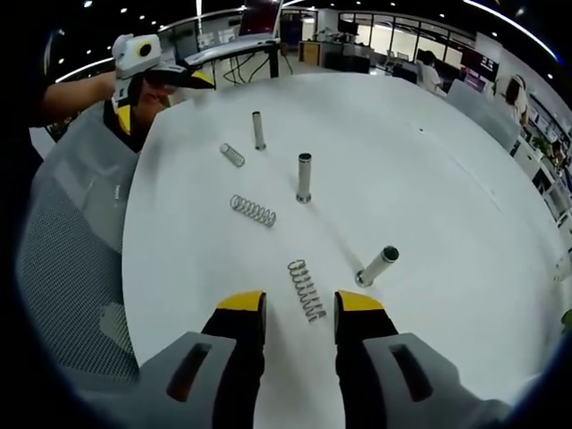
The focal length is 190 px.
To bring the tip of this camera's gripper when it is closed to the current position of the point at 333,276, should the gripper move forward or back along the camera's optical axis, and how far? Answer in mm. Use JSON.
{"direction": "forward", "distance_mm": 28}

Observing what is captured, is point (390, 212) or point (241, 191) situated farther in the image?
point (241, 191)

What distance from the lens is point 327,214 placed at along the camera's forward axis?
19.3cm

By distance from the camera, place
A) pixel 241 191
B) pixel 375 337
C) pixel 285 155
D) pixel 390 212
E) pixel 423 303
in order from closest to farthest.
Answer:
pixel 375 337 < pixel 423 303 < pixel 390 212 < pixel 241 191 < pixel 285 155

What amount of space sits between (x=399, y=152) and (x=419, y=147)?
68 millimetres

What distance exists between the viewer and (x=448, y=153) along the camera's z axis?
28.3cm

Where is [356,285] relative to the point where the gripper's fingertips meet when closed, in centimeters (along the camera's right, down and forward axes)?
(4.9, 0.3, 2.2)

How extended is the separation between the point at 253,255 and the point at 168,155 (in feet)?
0.845

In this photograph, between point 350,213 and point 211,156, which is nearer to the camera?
point 350,213

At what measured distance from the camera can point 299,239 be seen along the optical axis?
0.176 m

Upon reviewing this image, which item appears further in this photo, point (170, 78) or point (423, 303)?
point (170, 78)

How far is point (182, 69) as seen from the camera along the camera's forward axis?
20.8cm

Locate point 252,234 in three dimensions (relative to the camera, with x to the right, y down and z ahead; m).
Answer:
(-0.041, 0.024, 0.179)

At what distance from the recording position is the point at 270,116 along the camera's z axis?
336 mm

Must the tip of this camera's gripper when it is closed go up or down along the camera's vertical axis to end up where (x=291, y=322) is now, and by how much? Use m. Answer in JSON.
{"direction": "down", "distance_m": 0.026}

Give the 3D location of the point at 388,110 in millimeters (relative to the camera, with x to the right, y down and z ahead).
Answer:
(234, -248, 383)

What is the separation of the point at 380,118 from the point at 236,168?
0.316m

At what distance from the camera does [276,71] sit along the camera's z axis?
61.2 centimetres

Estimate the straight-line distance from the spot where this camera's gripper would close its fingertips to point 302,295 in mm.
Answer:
20

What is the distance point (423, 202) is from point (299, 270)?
0.178m

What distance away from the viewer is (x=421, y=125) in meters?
0.348

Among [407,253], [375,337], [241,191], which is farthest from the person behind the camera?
[241,191]

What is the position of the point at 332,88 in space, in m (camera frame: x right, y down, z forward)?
(0.114, -0.363, 0.471)

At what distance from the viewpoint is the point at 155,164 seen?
0.260 m

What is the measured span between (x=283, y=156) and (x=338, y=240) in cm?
14.0

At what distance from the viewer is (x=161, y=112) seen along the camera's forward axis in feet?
1.446

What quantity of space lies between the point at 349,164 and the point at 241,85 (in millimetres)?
505
